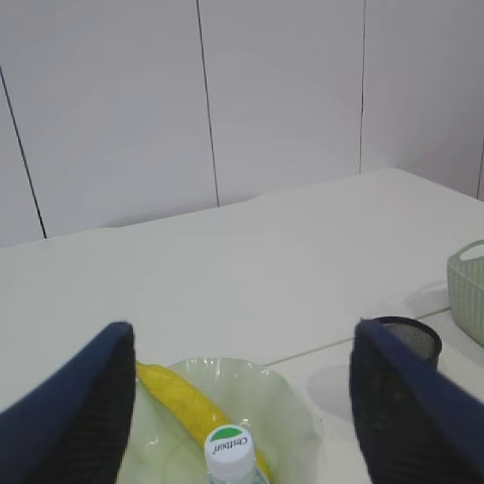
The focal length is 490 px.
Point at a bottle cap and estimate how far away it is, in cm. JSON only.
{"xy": [229, 448], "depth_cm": 31.8}
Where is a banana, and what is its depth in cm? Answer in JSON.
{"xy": [187, 398], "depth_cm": 54.0}
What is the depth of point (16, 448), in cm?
6.9
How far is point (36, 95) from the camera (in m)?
0.966
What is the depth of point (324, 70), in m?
1.139
